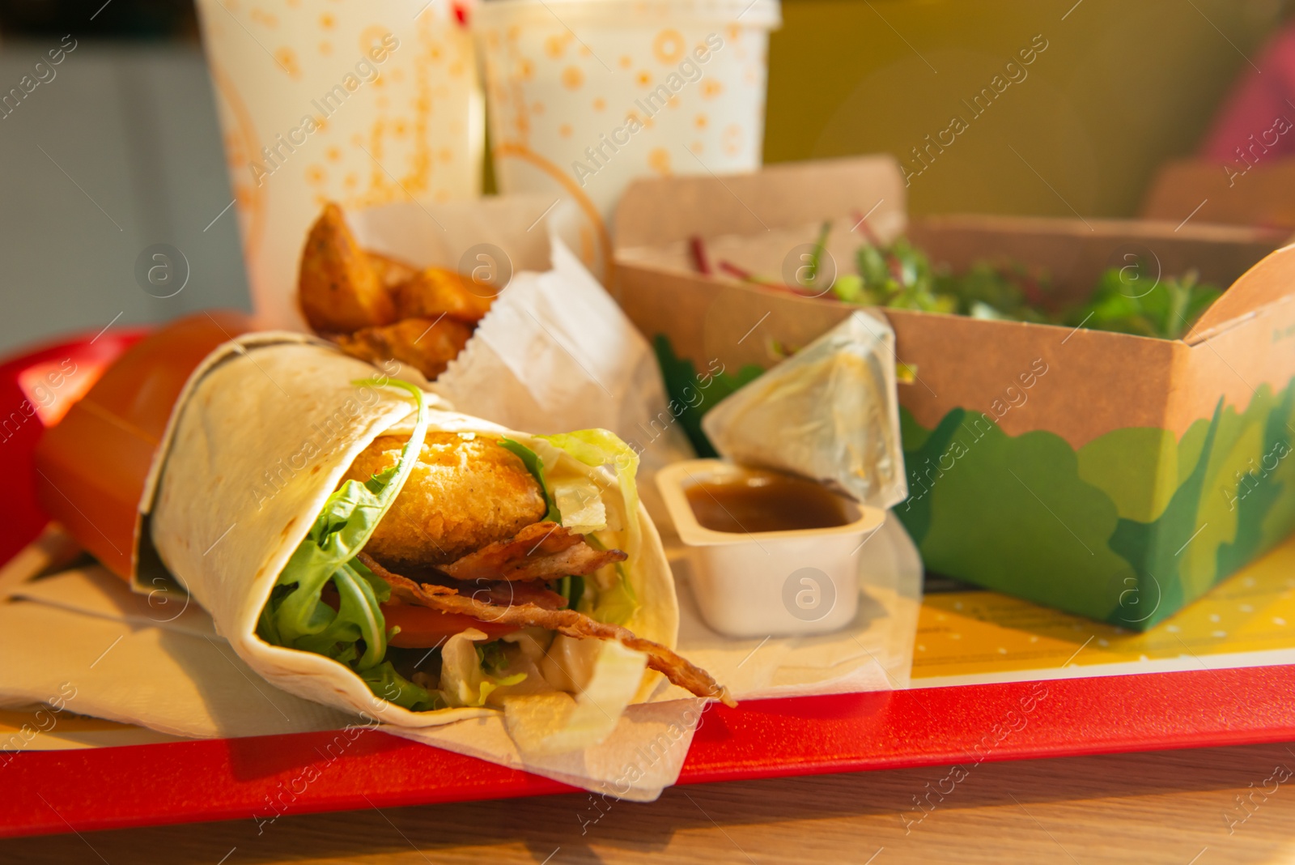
The depth of the tortilla wrap is 195mm.
From where the picture was taken, the spot at pixel <961, 372> is about 237mm away.
The z-distance from the camera to the spot at pixel <520, 397> is 262mm.
The Euclidean distance from the tortilla wrap located at <282, 492> to the spot at pixel <881, 586> measures 134mm.
